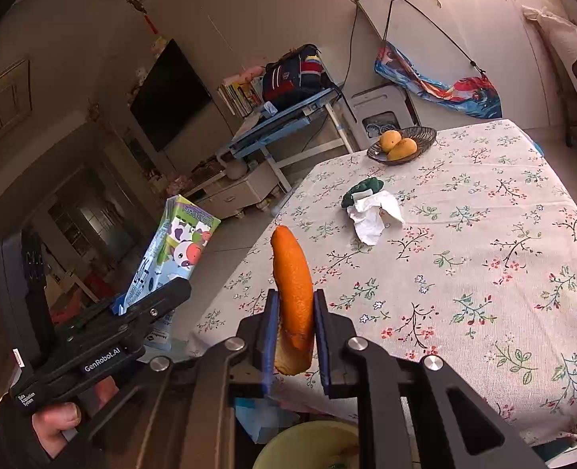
the spot at (164, 261) depth value (mm) = 164
line length the dark green scrap near (362, 187) to the spot at (385, 279) (mm) = 155
d(the spot at (488, 321), the dark bowl near (427, 140)) (mm) = 369
floral tablecloth position in the image = (476, 250)
less depth (the spot at (213, 194) vs the spot at (347, 268)) = spot at (347, 268)
range the crumpled white tissue near (372, 216) to the spot at (475, 139) (mm) = 267
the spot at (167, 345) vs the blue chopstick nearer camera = no blue chopstick in view
